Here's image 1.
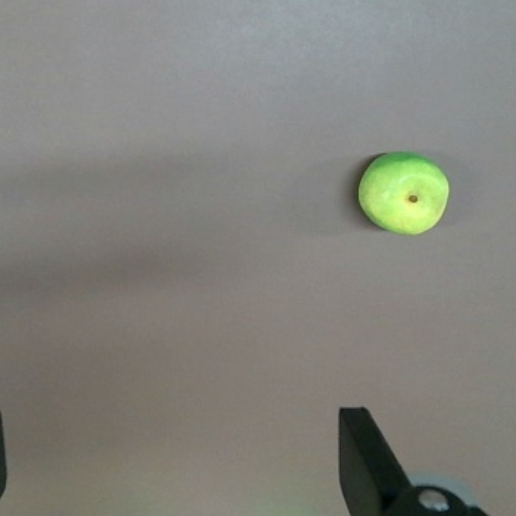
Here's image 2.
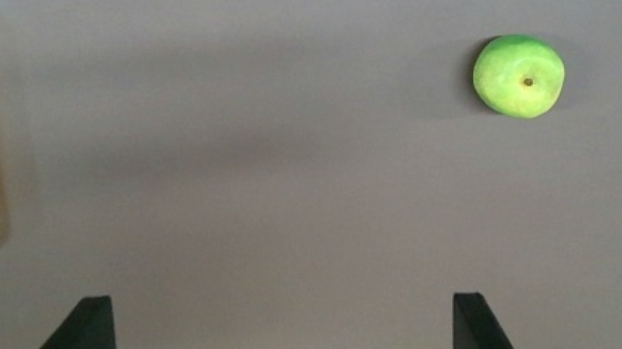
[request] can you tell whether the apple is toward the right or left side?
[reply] right
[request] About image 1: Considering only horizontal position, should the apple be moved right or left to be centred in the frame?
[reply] left
